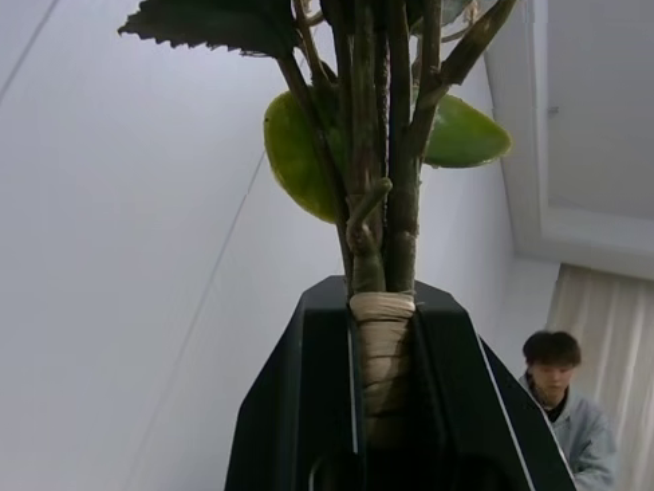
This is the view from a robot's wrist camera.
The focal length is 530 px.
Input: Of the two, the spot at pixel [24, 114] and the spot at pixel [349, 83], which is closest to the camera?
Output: spot at pixel [349, 83]
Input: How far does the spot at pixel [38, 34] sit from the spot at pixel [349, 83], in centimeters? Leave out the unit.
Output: 56.8
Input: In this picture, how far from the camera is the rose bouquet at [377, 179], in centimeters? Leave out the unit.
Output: 9.1
